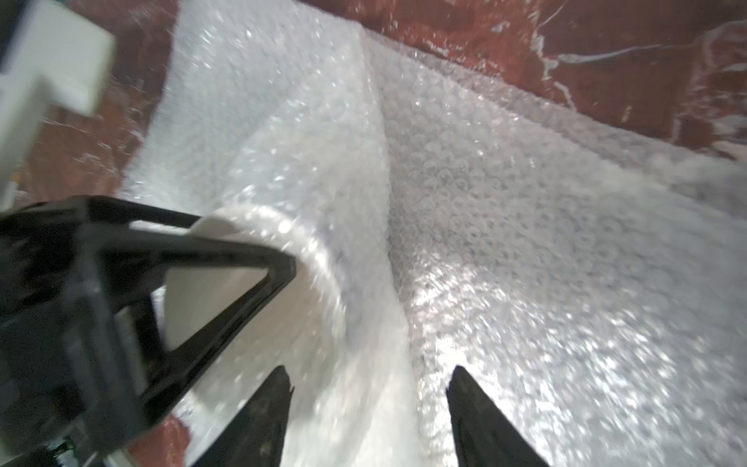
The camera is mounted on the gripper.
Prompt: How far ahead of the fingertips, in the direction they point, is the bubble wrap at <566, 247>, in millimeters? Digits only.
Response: 69

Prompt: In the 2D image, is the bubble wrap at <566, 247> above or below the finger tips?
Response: above

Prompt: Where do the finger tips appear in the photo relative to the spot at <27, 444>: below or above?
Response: above

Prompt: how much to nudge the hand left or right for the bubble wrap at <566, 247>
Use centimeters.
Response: 11.4 to the right

